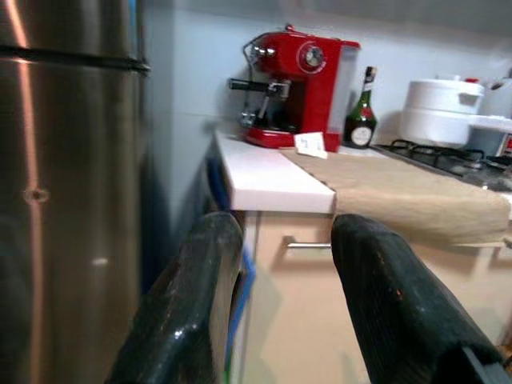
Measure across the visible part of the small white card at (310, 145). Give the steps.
Physical size ≈ 7.9 cm
Edges: (294, 145), (324, 145)
Size in the image = 324 - 294 = 30 px
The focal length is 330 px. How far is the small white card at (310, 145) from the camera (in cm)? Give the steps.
Distance from the camera = focal length × physical size / size in the image = 330 × 7.9 / 30 = 86.9 cm
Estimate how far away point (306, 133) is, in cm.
82.0
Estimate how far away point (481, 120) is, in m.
0.844
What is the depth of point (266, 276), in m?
0.548
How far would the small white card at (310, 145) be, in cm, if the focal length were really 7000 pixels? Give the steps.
Distance from the camera = focal length × physical size / size in the image = 7000 × 7.9 / 30 = 1843.3 cm
